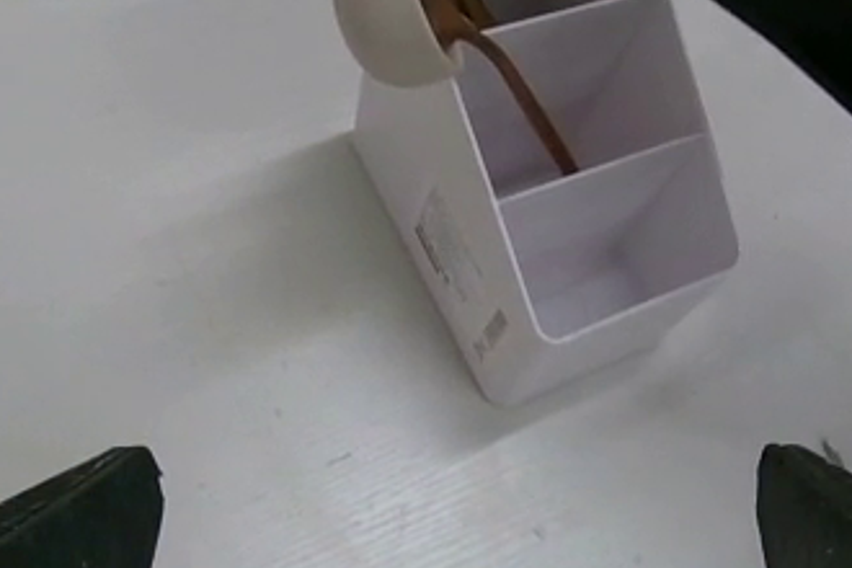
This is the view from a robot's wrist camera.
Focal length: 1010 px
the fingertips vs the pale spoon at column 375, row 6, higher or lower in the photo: lower
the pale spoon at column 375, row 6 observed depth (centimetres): 29.4
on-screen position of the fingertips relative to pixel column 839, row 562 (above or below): above
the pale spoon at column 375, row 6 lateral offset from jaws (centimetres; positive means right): -2.7
